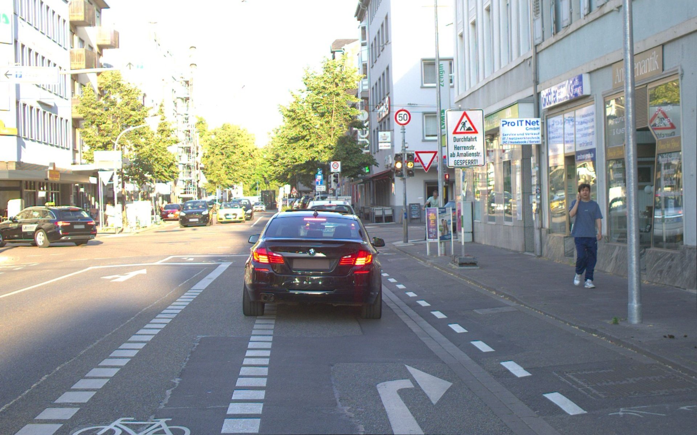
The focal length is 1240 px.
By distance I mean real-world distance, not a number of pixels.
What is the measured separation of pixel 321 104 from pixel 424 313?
59.0 m

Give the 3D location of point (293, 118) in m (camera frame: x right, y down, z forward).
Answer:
(-3.19, -5.71, 75.42)

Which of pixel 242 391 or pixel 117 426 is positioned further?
pixel 242 391

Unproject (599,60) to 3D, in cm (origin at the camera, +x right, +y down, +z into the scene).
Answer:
(496, -297, 2439)

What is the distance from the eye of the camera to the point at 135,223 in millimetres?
70109

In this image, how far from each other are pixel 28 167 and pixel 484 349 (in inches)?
2033

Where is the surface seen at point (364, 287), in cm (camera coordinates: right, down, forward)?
(24, 94, 1587)

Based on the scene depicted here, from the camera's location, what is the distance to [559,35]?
28.6 metres

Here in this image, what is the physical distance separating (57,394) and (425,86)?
62753 mm

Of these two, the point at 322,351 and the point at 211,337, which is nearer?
the point at 322,351

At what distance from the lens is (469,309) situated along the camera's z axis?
18.4 metres

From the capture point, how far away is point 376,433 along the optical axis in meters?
8.70

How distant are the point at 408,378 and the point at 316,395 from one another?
139cm

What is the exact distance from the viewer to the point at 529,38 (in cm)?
3185

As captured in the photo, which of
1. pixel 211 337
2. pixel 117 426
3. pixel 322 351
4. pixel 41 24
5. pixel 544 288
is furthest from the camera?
pixel 41 24

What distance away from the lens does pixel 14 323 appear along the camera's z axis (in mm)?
16651

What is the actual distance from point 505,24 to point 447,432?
27657 mm

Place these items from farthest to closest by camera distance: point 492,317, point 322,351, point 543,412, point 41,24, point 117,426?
point 41,24 → point 492,317 → point 322,351 → point 543,412 → point 117,426

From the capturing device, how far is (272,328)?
52.1ft

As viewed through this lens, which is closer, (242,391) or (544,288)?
(242,391)

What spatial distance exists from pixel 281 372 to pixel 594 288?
9534 mm

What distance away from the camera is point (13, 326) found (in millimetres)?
16099

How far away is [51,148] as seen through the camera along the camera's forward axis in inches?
2680
